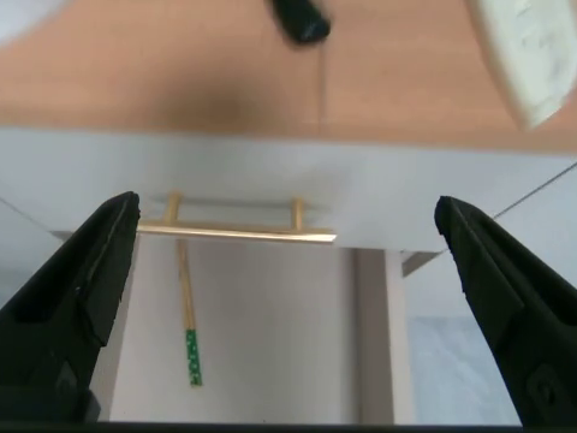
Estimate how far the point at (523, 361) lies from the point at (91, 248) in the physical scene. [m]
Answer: The distance separating the point at (91, 248) and the point at (523, 361) is roughly 0.099 metres.
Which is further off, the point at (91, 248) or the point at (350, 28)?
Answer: In terms of distance to the camera, between the point at (91, 248) and the point at (350, 28) the larger belongs to the point at (350, 28).
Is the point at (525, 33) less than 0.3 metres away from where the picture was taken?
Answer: yes
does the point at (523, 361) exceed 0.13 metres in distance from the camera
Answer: no
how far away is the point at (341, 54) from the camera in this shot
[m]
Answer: The point at (341, 54) lies at roughly 0.194 metres from the camera.
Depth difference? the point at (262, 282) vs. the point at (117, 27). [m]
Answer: The camera's distance to the point at (262, 282) is greater than its distance to the point at (117, 27) by 0.348 metres.
